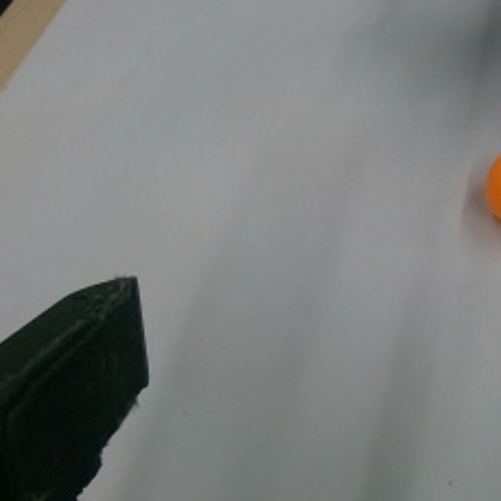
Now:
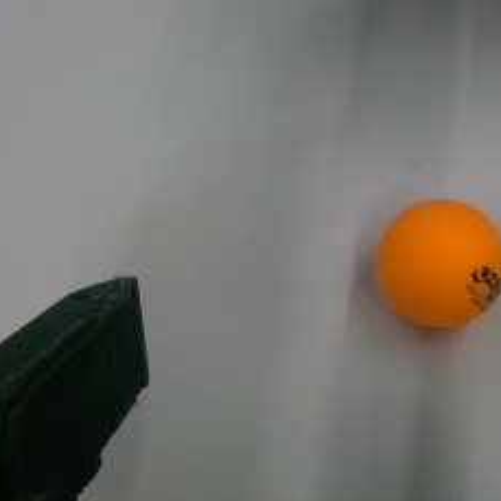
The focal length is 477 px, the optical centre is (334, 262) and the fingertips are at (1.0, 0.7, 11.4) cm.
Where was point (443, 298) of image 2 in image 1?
out of view
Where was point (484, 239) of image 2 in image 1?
out of view
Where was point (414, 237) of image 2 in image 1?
out of view
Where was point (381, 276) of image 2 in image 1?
[487, 189]
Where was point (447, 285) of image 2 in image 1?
out of view
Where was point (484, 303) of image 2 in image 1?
out of view
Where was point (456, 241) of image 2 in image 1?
out of view
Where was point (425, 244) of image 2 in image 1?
out of view
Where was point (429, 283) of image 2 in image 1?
out of view
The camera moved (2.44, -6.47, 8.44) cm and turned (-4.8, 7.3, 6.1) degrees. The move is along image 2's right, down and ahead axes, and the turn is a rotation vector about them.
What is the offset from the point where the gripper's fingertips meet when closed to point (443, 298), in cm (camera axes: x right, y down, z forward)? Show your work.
Match in image 1: out of view, so can't triangulate
Depth: about 13.6 cm
Right of the camera = (x - centre x) * depth / focal length = (443 - 334) * 13.6 / 477 = 3.1 cm
Down from the camera = (y - centre y) * depth / focal length = (298 - 262) * 13.6 / 477 = 1.0 cm
From the fingertips = (right, down, depth) - fingertips = (3.1, 1.0, 13.6) - (1.0, 0.7, 11.4) = (2.1, 0.3, 2.2) cm
Between the fingers? no
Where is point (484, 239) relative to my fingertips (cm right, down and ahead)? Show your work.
Match in image 1: out of view, so can't triangulate
Depth: about 13.6 cm
Right of the camera = (x - centre x) * depth / focal length = (484 - 334) * 13.6 / 477 = 4.3 cm
Down from the camera = (y - centre y) * depth / focal length = (239 - 262) * 13.6 / 477 = -0.7 cm
From the fingertips = (right, down, depth) - fingertips = (4.3, -0.7, 13.6) - (1.0, 0.7, 11.4) = (3.3, -1.4, 2.2) cm
Between the fingers? no
